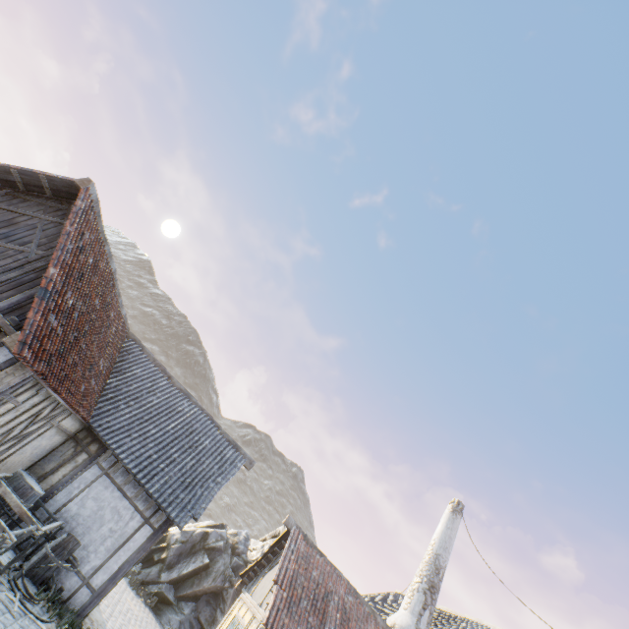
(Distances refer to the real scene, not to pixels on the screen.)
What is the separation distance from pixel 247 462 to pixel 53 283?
9.58 m

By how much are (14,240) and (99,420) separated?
5.75 meters

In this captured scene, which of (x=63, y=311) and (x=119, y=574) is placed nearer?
(x=63, y=311)

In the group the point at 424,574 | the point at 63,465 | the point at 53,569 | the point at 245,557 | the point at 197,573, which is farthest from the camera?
the point at 245,557

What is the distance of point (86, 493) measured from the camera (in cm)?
938

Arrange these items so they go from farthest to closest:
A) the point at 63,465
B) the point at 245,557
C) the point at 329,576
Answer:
the point at 245,557, the point at 329,576, the point at 63,465

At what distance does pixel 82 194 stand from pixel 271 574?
1410 centimetres

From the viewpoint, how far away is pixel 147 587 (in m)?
15.4

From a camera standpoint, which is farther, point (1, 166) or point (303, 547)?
point (303, 547)

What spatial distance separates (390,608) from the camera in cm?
1653

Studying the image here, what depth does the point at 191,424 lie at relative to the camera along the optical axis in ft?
39.8

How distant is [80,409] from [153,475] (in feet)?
9.78

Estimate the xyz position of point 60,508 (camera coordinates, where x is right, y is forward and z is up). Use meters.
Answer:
(-7.26, 8.99, -5.55)

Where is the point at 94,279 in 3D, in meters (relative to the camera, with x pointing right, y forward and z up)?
(-5.87, 8.40, 0.93)

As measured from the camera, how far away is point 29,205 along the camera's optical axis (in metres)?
7.23

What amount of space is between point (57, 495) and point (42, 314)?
666 cm

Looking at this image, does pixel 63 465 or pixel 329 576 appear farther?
pixel 329 576

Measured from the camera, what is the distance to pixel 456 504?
1598 cm

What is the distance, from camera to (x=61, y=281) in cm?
643

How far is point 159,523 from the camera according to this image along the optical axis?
9.66 metres

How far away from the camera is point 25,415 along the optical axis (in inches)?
275

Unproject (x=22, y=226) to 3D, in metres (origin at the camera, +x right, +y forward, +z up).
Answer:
(-6.45, 6.94, 1.94)

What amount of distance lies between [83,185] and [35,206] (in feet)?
4.05
